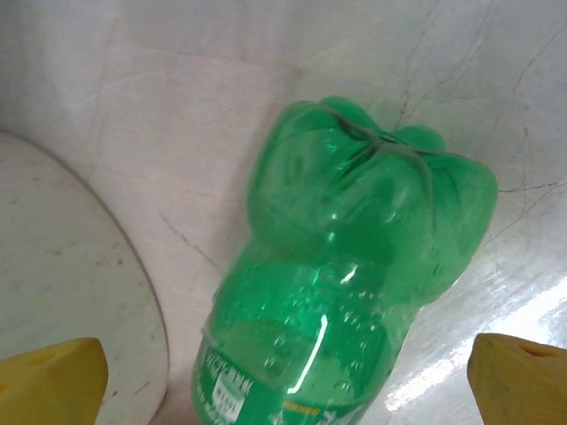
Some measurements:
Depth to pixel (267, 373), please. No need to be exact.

Approximately 98 mm.

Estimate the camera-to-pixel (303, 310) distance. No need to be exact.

Looks like 90 mm.

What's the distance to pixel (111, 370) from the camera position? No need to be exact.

It's 165 mm away.

